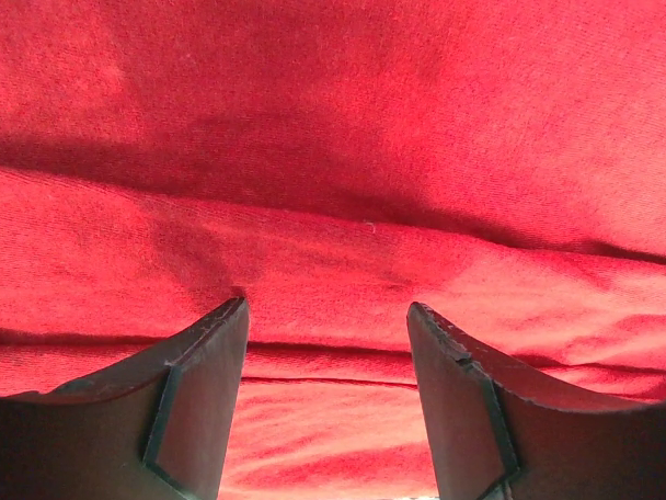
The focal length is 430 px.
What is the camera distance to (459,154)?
127mm

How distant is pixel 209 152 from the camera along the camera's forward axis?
0.12 metres

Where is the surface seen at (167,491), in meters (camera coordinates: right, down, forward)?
(-0.031, 0.045, 0.078)

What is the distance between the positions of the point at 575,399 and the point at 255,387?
0.13m

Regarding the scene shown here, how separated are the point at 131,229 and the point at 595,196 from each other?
0.15 meters

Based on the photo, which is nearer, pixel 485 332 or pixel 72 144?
pixel 72 144

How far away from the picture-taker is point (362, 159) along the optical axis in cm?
12.3

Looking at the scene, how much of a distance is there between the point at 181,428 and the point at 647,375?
0.24m

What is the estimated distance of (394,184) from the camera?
130 millimetres

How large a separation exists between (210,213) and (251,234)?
14 mm

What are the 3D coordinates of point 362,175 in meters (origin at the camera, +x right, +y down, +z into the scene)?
(0.009, -0.022, 0.126)

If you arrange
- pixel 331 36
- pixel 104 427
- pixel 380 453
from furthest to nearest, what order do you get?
pixel 380 453 > pixel 331 36 > pixel 104 427

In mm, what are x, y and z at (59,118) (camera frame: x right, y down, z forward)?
(-67, -32, 104)

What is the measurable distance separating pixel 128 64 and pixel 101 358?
0.10m

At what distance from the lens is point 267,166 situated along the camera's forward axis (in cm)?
12.0

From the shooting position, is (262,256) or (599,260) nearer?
(262,256)

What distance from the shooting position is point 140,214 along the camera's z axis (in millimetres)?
121

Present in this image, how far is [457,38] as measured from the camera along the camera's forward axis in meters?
0.11

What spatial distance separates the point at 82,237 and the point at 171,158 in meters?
0.04

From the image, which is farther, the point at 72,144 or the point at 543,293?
the point at 543,293

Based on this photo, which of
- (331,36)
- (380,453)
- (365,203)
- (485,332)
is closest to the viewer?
(331,36)

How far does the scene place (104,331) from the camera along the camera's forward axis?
0.15 metres

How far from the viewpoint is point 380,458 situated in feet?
0.72
